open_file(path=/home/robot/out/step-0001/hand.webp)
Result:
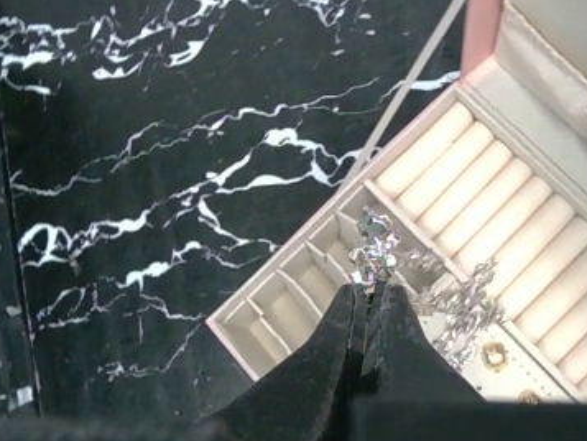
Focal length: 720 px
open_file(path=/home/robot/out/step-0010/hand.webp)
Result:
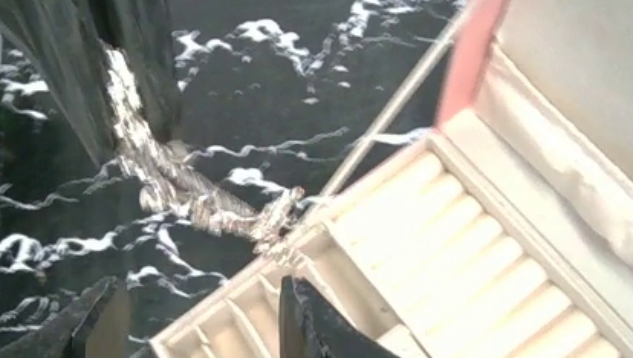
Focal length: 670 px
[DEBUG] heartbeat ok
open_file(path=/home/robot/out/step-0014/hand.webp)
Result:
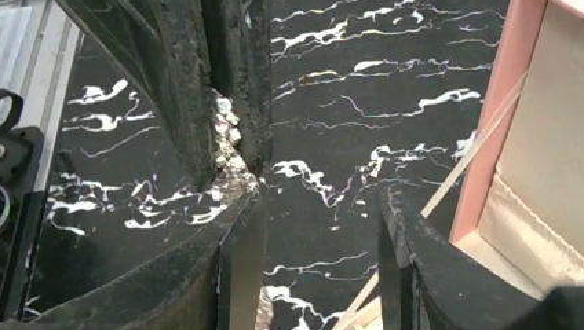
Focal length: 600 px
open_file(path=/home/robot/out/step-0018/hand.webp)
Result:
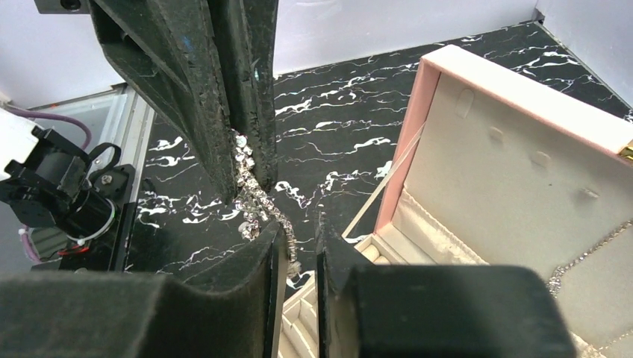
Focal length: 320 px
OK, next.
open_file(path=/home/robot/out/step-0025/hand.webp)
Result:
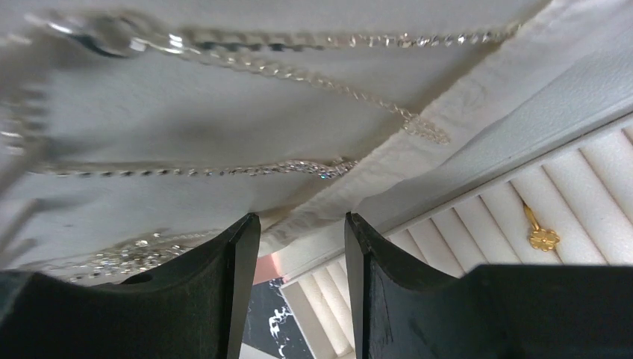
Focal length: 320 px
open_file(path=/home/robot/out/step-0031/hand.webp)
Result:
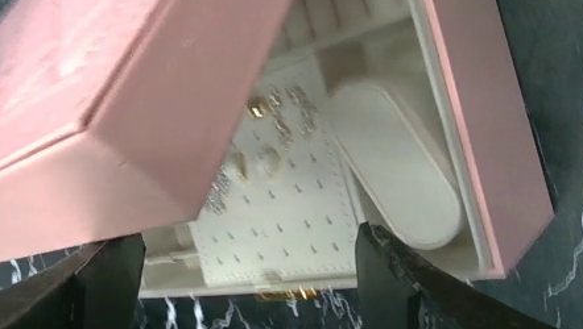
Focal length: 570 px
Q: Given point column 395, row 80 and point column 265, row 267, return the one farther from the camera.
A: point column 265, row 267
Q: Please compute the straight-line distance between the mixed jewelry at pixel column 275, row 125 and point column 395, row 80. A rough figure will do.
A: 6 cm
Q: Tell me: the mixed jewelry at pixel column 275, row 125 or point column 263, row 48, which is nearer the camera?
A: point column 263, row 48
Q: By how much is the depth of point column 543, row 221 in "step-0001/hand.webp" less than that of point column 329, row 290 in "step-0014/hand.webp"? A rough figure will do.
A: 9 cm
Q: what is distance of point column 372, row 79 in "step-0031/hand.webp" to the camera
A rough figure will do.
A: 22 cm
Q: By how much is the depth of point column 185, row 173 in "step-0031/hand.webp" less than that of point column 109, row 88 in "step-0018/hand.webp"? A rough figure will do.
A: 51 cm
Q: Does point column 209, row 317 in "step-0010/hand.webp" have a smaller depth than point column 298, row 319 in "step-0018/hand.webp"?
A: no
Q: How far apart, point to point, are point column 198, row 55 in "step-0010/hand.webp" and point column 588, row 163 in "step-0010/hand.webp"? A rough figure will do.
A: 28 cm
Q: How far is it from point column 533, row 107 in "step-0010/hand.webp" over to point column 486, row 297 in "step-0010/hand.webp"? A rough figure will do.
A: 9 cm
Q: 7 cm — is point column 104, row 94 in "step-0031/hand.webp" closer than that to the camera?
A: no
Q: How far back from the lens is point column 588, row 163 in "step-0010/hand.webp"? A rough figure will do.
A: 27 cm
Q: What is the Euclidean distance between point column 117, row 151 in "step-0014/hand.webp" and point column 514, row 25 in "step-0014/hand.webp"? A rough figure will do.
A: 39 cm
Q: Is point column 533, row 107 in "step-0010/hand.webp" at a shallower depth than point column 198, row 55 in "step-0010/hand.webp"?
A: yes
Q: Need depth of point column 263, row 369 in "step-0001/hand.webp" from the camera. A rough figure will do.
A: 34 cm
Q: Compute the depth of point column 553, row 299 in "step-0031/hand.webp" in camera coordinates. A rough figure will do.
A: 28 cm
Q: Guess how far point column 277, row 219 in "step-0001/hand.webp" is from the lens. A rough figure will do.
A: 44 cm
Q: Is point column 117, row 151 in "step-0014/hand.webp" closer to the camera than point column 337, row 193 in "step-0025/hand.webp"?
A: no
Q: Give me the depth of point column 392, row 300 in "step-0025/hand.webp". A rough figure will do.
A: 6 cm
